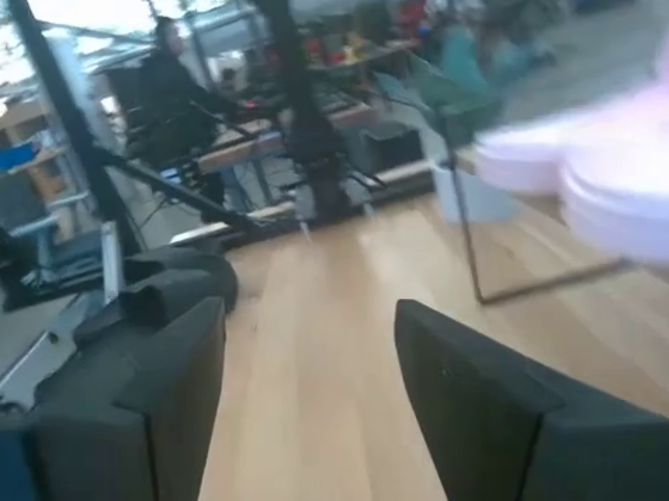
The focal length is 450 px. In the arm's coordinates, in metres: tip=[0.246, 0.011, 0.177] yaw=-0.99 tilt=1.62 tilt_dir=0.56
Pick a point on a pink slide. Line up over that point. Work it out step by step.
Pink slide: pixel (627, 155)
Where the gripper would land: below the image
Offset right in the image ≈ 0.147 m
Offset up in the image ≈ 0.101 m
Image right, in the arm's axes = (cos(yaw), sin(yaw)) = (cos(-0.99), sin(-0.99)) = (0.549, -0.836)
Image up, in the arm's axes = (-sin(yaw), cos(yaw)) = (0.836, 0.549)
Move = offset right × image right + offset up × image up = 0.147 × (0.549, -0.836) + 0.101 × (0.836, 0.549) = (0.165, -0.067) m
New position = tip + move = (0.246, 0.011) + (0.165, -0.067) = (0.411, -0.056) m
Length of the move = √(0.165² + (-0.067)²) = 0.178 m
Lined up already (within 0.02 m)? 0.178 ≥ 0.02, so no
